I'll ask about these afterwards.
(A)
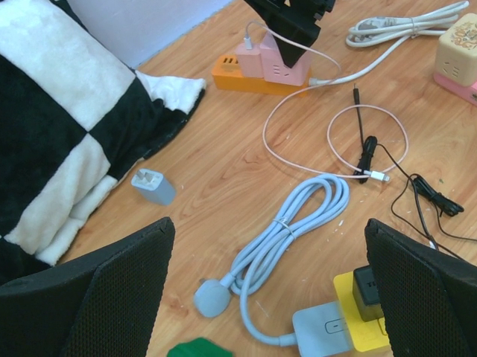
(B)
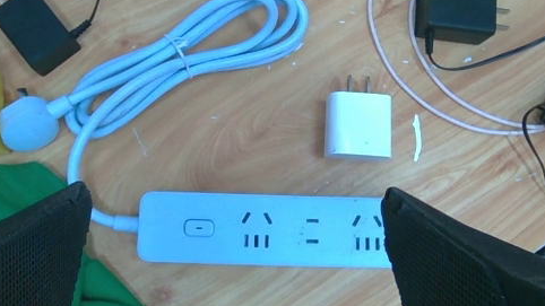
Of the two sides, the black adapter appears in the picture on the left.
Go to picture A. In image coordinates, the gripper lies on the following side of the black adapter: left.
